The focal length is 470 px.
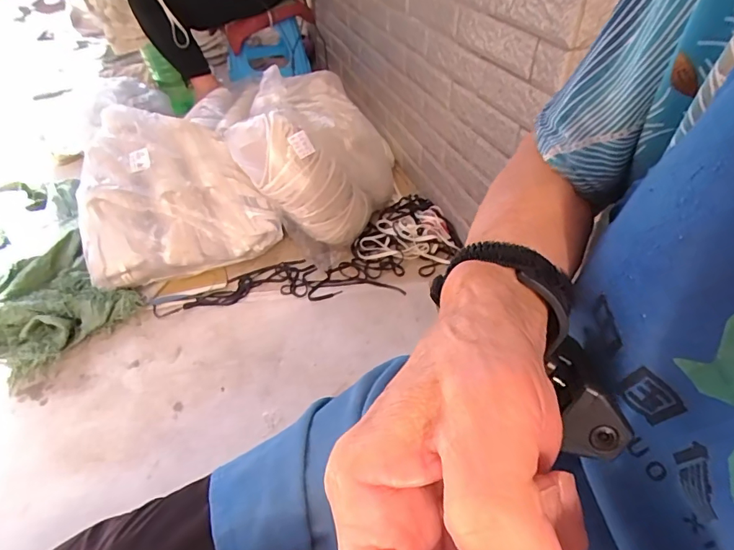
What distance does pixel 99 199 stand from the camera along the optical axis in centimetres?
101.5

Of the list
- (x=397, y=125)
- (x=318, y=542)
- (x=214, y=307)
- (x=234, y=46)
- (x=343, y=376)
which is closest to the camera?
(x=318, y=542)

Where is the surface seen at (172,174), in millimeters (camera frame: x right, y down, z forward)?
(-425, -220, 1027)

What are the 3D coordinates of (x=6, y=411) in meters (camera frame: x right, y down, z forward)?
(-0.649, 0.246, 0.846)

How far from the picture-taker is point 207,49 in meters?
2.316

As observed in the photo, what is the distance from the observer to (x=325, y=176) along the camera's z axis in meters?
1.008

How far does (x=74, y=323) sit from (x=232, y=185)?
1.415ft

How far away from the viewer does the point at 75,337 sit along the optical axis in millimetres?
939

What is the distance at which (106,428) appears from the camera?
0.787 metres

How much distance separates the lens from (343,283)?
40.20 inches

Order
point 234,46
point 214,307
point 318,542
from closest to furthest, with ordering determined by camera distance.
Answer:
point 318,542 → point 214,307 → point 234,46

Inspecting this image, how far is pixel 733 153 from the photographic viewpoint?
0.548 feet

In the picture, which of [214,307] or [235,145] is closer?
[214,307]

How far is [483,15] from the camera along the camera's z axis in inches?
30.94

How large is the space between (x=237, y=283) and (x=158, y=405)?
1.060ft

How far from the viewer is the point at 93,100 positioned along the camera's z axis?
4.566 ft

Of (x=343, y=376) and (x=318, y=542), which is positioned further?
(x=343, y=376)

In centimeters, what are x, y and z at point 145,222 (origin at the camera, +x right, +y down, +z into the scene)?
(-48.1, -11.4, 102.3)

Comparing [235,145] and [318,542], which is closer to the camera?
[318,542]

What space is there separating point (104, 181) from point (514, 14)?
890 mm

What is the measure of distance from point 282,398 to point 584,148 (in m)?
0.646

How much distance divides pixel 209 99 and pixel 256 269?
25.16 inches

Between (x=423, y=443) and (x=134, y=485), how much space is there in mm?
688
